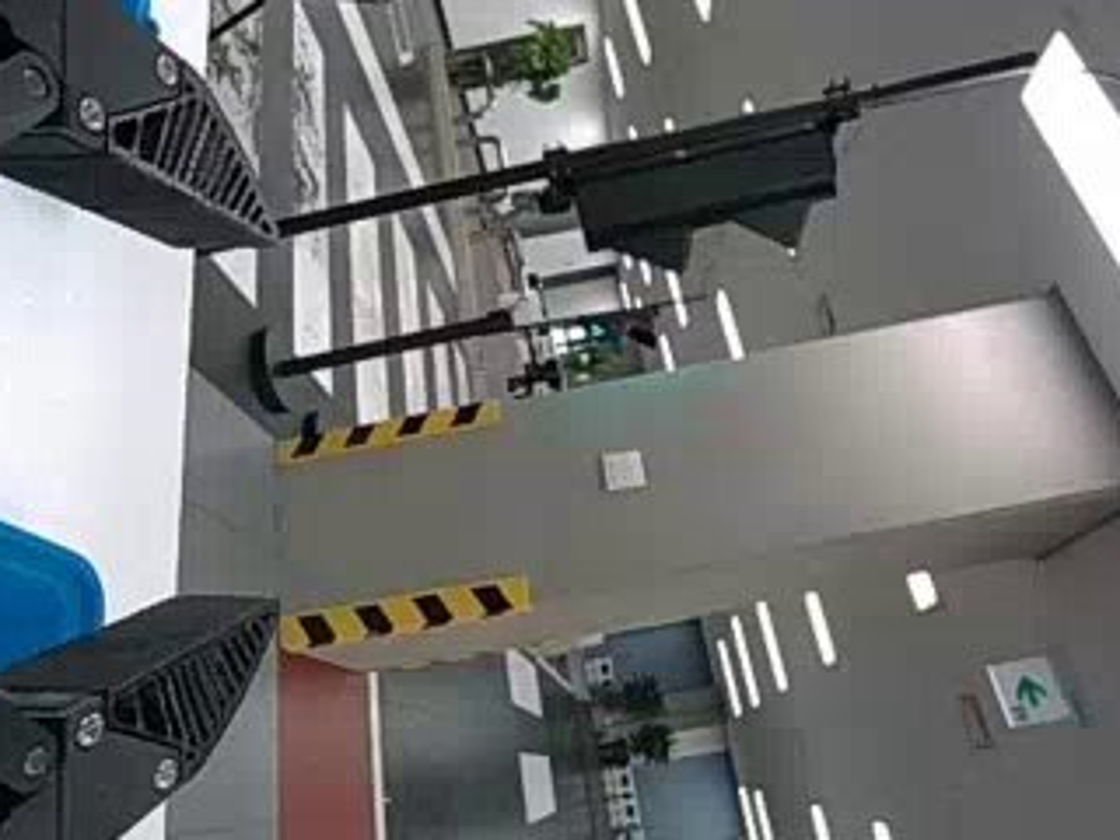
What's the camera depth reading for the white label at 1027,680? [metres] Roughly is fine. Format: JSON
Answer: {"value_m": 2.9}
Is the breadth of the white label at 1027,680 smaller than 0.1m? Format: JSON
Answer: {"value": false}
